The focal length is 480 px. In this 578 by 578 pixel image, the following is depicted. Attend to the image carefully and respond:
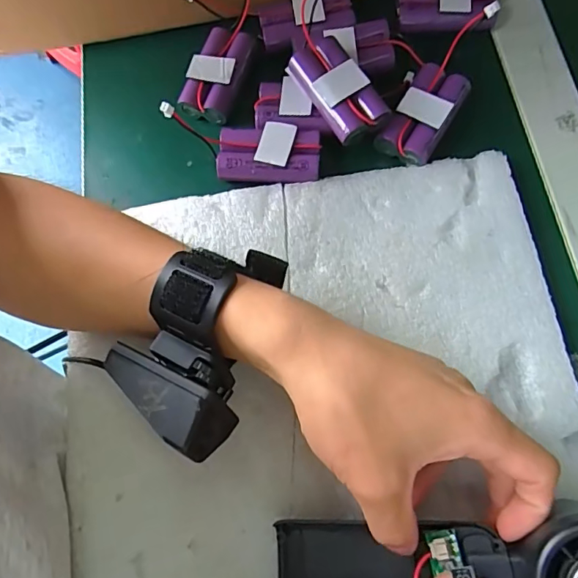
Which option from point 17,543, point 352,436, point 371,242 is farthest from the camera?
point 371,242

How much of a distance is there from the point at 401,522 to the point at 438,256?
149mm

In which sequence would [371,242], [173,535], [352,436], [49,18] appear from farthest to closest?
[49,18] > [371,242] > [173,535] > [352,436]

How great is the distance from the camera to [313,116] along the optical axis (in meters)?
0.310

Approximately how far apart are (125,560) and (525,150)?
0.334 metres

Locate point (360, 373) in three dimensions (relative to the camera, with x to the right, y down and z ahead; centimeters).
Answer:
(2.8, 3.4, 19.0)

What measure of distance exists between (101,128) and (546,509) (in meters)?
0.348

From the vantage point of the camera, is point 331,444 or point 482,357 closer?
point 331,444

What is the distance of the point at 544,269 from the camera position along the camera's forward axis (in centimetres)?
27.7

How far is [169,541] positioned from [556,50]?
394 mm

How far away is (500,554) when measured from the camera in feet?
0.689

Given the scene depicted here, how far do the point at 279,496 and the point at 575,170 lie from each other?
26.7cm

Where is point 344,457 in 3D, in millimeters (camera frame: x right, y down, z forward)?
(22, 67, 188)

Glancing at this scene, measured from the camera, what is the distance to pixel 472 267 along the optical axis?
27.7 cm

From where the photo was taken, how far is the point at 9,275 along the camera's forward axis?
0.826 feet

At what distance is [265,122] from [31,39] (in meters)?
0.194

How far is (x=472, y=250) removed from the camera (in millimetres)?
280

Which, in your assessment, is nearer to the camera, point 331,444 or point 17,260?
point 331,444

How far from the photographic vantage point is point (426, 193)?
295 mm

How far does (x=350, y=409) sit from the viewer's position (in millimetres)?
186

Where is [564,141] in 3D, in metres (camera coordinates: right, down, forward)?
(0.179, -0.096, 0.310)

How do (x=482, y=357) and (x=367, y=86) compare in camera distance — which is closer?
(x=482, y=357)

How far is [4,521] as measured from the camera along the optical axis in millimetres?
208
